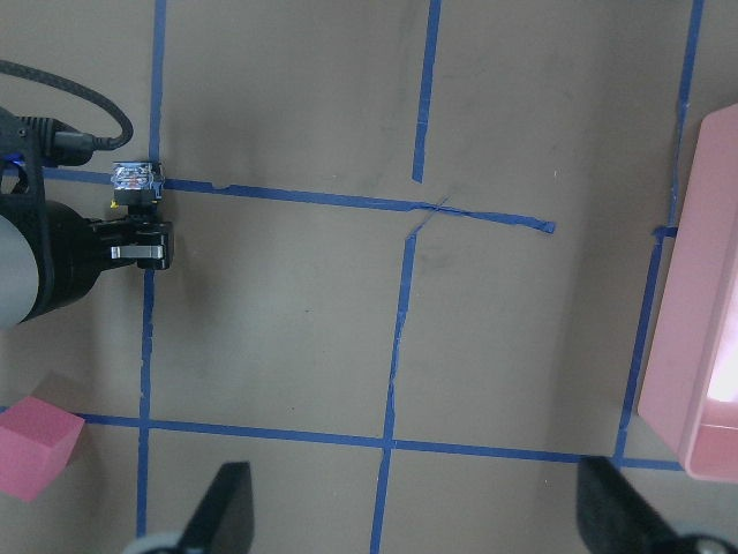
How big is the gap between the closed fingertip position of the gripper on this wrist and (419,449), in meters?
0.396

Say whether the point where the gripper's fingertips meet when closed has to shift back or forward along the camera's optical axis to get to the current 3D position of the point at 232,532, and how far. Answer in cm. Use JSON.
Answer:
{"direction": "back", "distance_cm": 3.5}

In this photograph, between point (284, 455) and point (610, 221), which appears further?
point (284, 455)

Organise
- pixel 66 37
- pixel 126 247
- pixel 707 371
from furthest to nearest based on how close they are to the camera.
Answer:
pixel 66 37 > pixel 707 371 > pixel 126 247

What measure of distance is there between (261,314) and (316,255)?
78 millimetres

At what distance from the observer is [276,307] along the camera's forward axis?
0.513 metres

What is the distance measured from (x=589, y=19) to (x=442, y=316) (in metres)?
0.299

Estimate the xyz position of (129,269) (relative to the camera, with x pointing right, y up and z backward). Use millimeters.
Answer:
(-228, 9, -506)

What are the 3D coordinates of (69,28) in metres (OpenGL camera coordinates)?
(-0.266, 0.221, -0.470)

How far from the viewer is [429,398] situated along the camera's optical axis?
1.737 feet

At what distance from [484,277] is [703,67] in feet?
0.895

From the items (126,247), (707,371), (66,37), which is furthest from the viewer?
(66,37)

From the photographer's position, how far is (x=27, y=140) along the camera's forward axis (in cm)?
31.2

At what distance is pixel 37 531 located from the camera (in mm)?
548

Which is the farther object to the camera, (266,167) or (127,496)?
(127,496)

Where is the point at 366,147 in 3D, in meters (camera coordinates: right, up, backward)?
(-0.004, 0.121, -0.491)

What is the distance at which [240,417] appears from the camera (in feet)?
1.739

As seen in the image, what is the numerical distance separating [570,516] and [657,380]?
0.557ft

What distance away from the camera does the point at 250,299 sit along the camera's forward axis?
0.512m

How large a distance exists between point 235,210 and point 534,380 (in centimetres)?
33.2

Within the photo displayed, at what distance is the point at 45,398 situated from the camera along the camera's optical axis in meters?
0.525

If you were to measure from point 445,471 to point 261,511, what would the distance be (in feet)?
0.632

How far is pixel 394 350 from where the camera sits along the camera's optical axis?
1.710 feet

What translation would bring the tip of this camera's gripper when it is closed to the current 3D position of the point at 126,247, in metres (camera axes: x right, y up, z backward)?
(-0.192, 0.081, -0.234)

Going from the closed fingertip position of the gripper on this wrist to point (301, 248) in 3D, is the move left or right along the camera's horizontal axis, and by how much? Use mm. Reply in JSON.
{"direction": "left", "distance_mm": 77}

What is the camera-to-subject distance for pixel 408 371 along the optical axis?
1.722 ft
